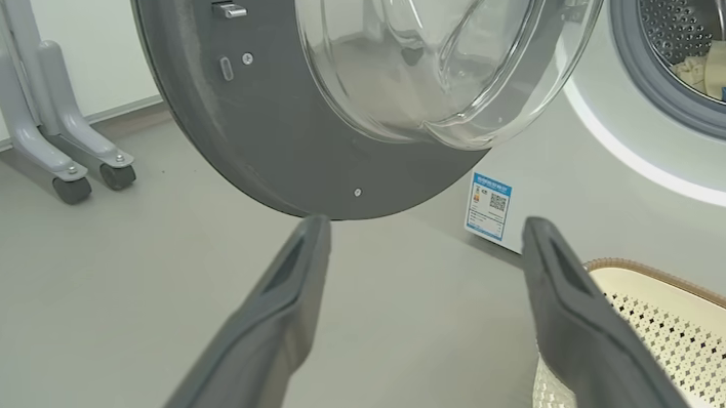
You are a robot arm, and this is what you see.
Input: From the camera's point of view, is the spot at (633,58) more than 0.3 meters away?
Output: Yes.
Input: From the camera's point of view, is the spot at (671,200) more than 1 meter away?
Output: No.
Input: From the camera's point of view, is the spot at (481,352) more than 1 meter away?
Output: No.
Input: From the camera's point of view, is the spot at (380,180) more than 0.7 meters away?
Output: No.
Input: From the camera's point of view, is the spot at (358,380) more than 0.5 meters away?
Output: Yes.
Input: From the camera's point of view, is the spot at (191,53) more than 0.6 meters away?
Output: No.
